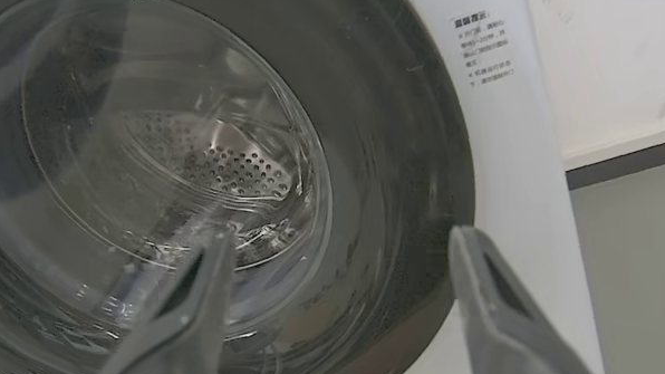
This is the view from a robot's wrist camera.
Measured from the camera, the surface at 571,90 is 96 centimeters away.
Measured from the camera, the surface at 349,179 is 39 centimeters away.
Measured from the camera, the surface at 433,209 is 38 centimeters away.
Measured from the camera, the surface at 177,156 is 48 centimeters away.
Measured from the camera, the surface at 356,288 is 44 centimeters away.
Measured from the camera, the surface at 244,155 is 47 centimeters away.
